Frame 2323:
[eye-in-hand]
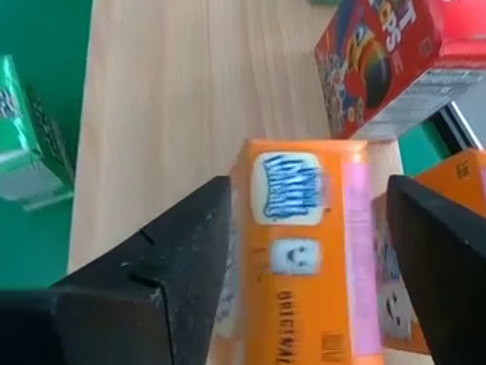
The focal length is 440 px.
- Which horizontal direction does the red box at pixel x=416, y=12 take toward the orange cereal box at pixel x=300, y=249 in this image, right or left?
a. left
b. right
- a
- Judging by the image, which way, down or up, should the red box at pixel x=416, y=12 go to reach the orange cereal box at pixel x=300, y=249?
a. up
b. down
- b
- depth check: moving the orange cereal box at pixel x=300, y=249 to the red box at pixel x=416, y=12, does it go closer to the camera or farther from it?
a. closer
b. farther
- b
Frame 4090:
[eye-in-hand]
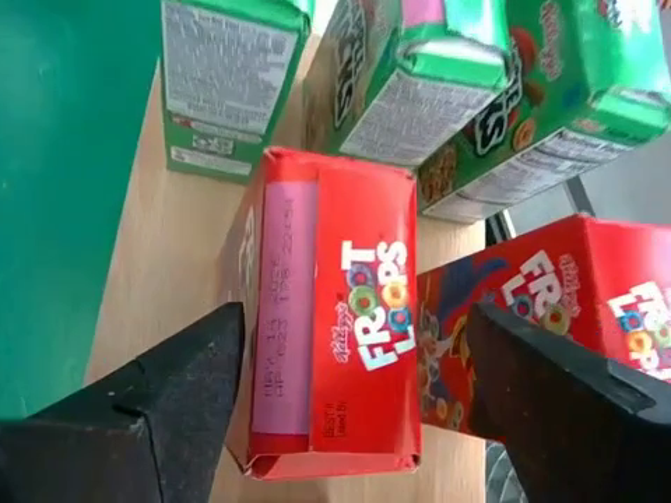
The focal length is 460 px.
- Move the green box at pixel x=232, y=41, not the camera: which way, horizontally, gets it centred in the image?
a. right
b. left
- a
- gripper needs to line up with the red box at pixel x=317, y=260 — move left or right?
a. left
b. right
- a
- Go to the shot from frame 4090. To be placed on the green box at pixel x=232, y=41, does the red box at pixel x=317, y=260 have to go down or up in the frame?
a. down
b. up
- b
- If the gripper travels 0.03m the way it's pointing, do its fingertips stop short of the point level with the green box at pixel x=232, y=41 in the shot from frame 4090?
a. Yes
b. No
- a
